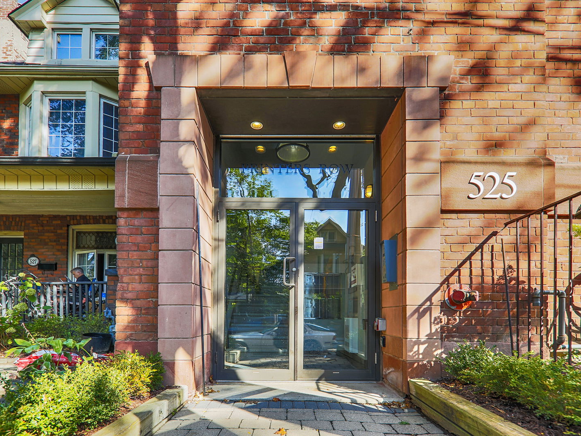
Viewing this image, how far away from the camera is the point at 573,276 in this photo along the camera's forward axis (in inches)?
176

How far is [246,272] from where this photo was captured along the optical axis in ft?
16.6

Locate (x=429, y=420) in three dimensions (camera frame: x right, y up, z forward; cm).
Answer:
(117, -170, 347)

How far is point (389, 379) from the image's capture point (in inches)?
178

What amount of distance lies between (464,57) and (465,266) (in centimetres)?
219

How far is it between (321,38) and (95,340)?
165 inches

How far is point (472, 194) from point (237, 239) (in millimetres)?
2728

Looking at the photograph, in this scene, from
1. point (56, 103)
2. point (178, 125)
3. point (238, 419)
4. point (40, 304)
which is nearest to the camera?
point (238, 419)

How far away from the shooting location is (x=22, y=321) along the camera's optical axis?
5.37 meters

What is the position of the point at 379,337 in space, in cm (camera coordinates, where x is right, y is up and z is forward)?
(106, -142, 489)

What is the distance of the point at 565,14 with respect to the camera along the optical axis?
4683 mm

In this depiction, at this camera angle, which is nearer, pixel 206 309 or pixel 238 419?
pixel 238 419

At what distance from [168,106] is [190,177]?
30.4 inches

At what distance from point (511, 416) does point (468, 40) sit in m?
3.58

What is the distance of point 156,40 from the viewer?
4309mm

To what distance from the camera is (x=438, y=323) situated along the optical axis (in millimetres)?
3983

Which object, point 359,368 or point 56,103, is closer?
point 359,368

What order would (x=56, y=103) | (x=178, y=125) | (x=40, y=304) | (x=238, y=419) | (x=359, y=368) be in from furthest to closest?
(x=56, y=103) > (x=40, y=304) > (x=359, y=368) > (x=178, y=125) > (x=238, y=419)

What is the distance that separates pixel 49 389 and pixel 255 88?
3148mm

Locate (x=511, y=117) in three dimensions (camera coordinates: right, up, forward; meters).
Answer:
(2.31, 1.05, 4.34)

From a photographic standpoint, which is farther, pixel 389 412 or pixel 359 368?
pixel 359 368

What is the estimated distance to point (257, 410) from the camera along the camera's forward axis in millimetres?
3699

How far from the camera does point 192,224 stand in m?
4.07
